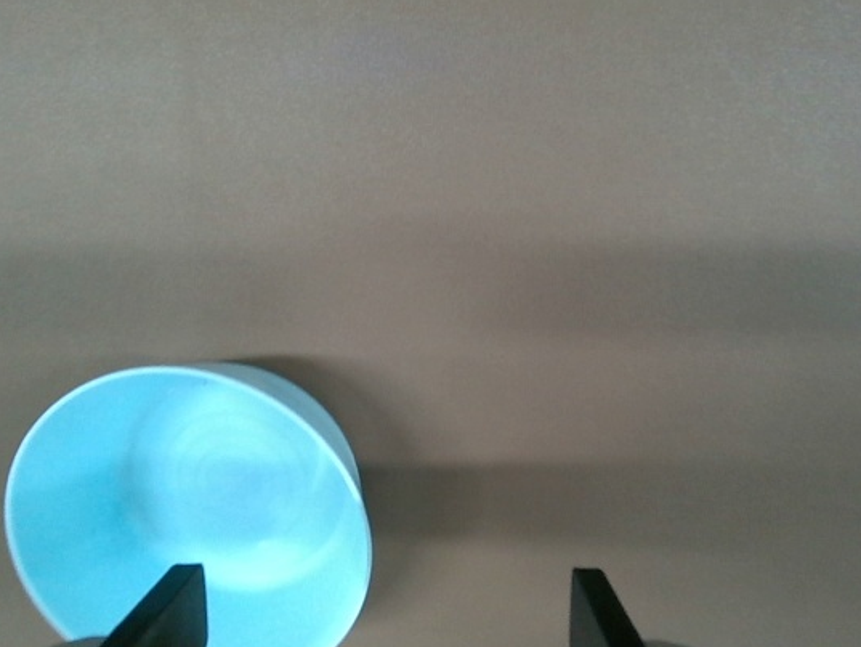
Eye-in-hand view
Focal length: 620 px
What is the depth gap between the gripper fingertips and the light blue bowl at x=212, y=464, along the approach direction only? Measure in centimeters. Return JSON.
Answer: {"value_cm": 7.6}
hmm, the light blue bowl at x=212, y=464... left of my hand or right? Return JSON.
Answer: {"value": "left"}
